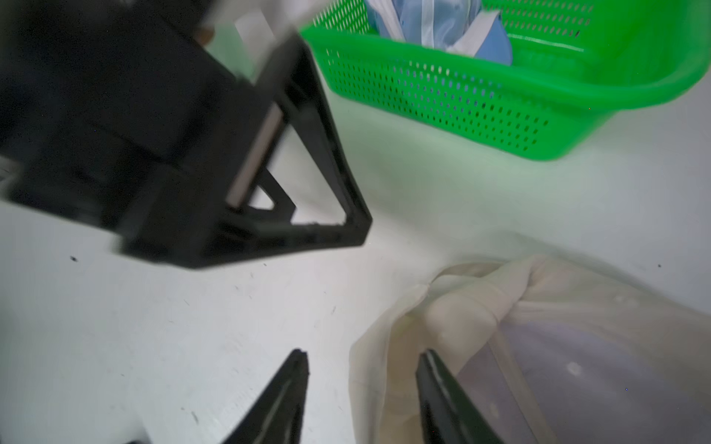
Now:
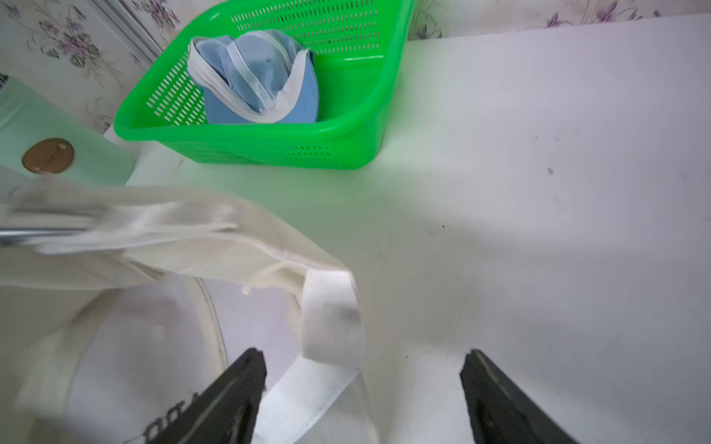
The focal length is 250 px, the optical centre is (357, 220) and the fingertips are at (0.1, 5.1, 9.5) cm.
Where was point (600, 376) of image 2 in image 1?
out of view
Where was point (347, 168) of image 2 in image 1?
[528, 157]
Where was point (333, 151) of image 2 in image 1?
[547, 130]
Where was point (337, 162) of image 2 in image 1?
[530, 145]
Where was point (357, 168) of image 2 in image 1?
[539, 161]
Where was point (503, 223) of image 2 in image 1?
out of view
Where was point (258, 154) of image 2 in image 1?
[424, 101]
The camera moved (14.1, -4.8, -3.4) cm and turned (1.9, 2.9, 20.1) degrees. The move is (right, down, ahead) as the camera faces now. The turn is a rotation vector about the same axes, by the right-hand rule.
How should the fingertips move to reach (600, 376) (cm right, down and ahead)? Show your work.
In image 1: out of view, so can't triangulate
Depth ≈ 16.7 cm
Right of the camera ≈ 16.3 cm
Down from the camera ≈ 9.8 cm
From the fingertips = (right, down, depth) − fingertips = (16.3, 9.8, 16.7) − (0.1, 5.1, 9.5) = (16.2, 4.7, 7.2) cm
Is that point where the fingertips would close? no
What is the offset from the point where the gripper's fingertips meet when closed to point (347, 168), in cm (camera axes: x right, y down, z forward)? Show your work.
In image 1: (528, 157)
Lens distortion: small
Corrected for the turn = (528, 157) rotated by (-1.9, -2.9, -20.1) degrees = (480, 117)
Disparity in x = 480 − 347 = 133 px
Pixels from centre = 480 − 357 = 123 px
Depth = (focal length × move right − pixels from centre × move ahead) / disparity = (250 × 14.1 − 123 × (-3.4)) / 133 = (3525 − (-418.2)) / 133 = 3943.2 / 133 = 29.6 cm
Right of the camera ≈ -1.2 cm
Down from the camera ≈ -5.7 cm
From the fingertips = (right, down, depth) − fingertips = (-1.2, -5.7, 29.6) − (0.1, 5.1, 9.5) = (-1.3, -10.8, 20.1) cm
Is that point where the fingertips would close? no
